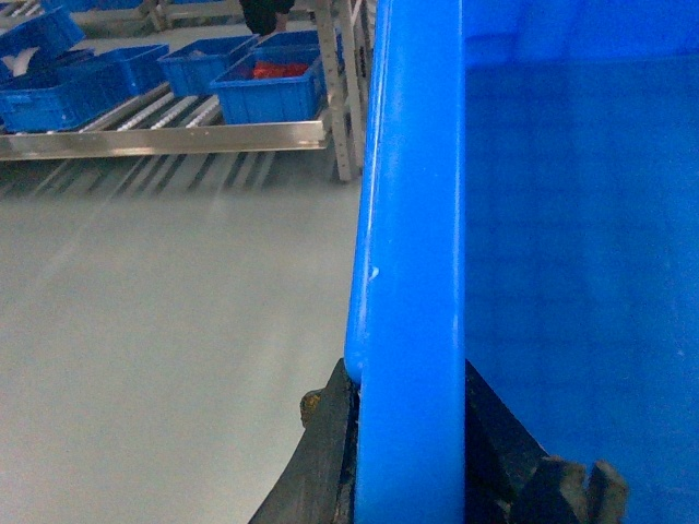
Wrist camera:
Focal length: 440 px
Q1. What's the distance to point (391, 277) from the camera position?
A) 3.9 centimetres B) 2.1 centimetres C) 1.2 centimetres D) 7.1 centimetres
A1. D

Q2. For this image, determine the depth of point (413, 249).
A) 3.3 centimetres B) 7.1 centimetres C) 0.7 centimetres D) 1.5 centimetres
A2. B

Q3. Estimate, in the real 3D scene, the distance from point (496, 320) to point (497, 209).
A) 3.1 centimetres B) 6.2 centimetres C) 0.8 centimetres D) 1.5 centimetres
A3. B

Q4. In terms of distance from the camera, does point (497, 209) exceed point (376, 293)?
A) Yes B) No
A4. A

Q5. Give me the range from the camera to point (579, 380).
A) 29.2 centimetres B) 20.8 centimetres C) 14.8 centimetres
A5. B

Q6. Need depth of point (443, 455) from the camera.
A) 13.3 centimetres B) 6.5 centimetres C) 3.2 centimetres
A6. B

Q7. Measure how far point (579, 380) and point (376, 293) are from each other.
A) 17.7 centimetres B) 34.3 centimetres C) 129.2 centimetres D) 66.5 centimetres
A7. A

